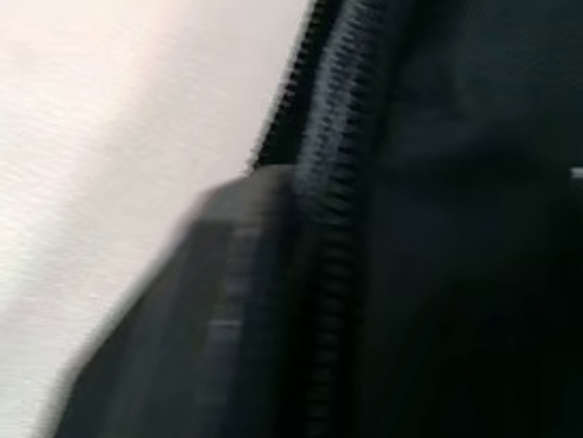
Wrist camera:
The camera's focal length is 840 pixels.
Length of the straight line joining pixel 163,293 and the zipper at 364,39 in cm? Tell me briefly.
Answer: Just about 3.7 cm.
How far is pixel 417,56 away from pixel 193,56 in cm? Tell me briefly.
Answer: Estimated: 3.9 cm.
Tell me the distance between the camera and pixel 417,56. In cm, please. Tell me briefly.
Answer: Somewhere near 10.2 cm.
How far away from the viewer does pixel 163,16 sit in cm? Tell me briefly.
Answer: Approximately 12.8 cm.
